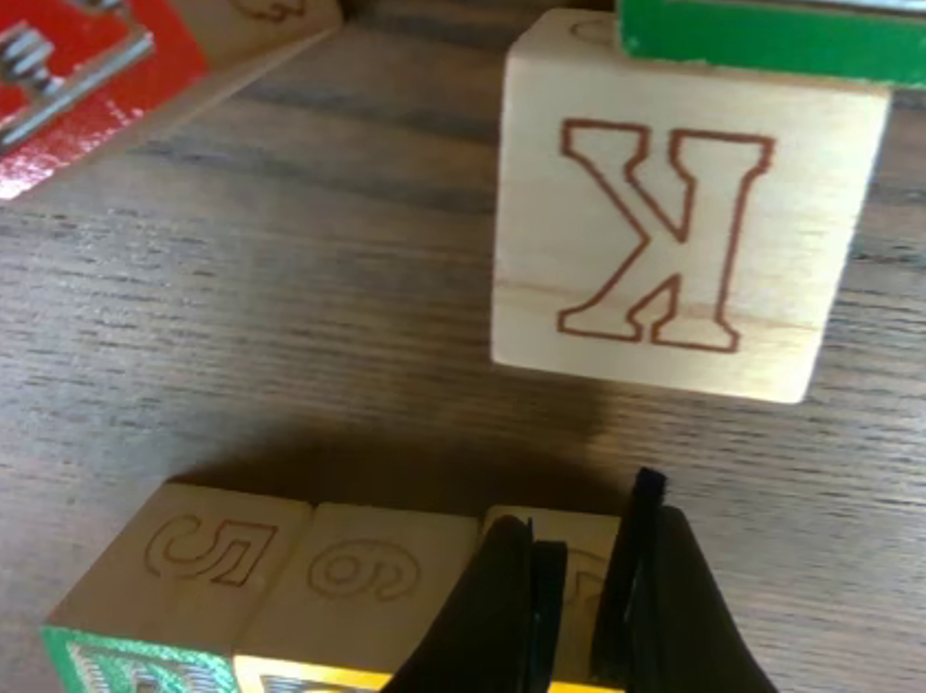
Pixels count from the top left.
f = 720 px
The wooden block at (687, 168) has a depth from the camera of 60 millimetres.
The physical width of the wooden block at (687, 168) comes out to 31 millimetres.
